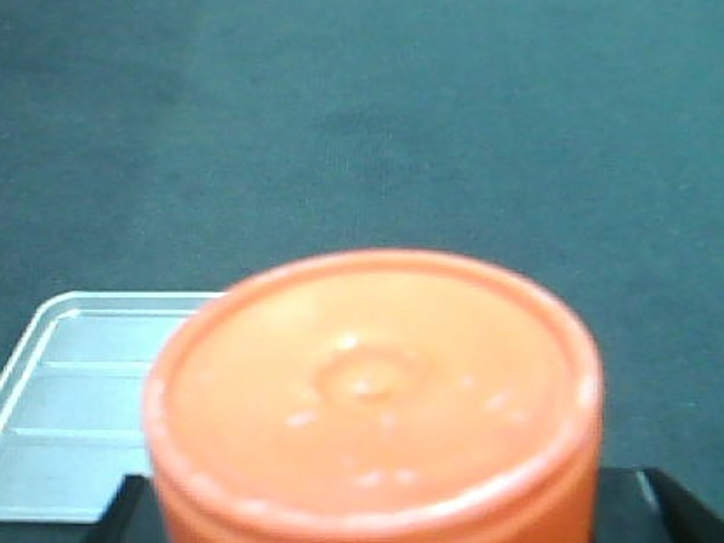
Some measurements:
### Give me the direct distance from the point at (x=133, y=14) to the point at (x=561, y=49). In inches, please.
It's about 15.0 in.

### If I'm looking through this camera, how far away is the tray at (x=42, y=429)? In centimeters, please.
42.0 cm.

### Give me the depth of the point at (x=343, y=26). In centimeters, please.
Looks like 74.9 cm.

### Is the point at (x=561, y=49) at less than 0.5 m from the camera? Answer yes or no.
No

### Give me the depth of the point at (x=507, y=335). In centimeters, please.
About 8.7 cm.

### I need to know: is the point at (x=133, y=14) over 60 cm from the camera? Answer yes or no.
Yes

